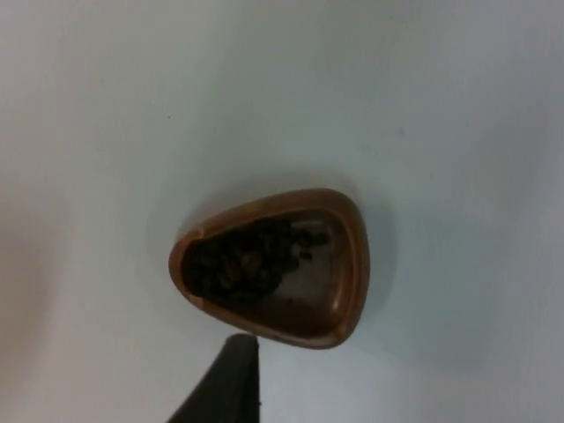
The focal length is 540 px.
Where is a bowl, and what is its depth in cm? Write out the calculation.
Position in the image: (314, 308)
Edge pixels: (169, 268), (368, 268)
Apparent size = 368 - 169 = 199 px
Real size ≈ 9.5 cm
Depth = focal length * real size / apparent size = 540 * 9.5 / 199 = 25.8 cm
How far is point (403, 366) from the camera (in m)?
0.275
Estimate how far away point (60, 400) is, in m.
0.281
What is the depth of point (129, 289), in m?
0.277
